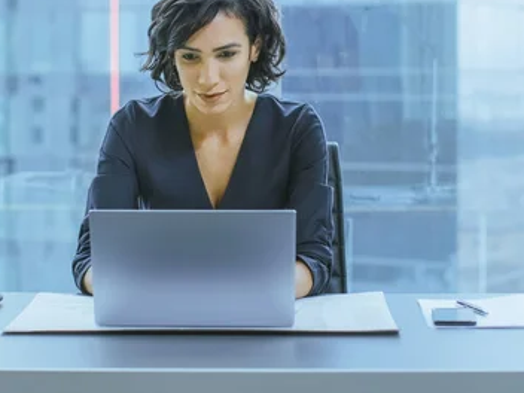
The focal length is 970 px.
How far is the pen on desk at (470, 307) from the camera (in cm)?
163.1
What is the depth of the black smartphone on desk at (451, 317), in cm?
153.6
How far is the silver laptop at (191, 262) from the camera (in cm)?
140.2
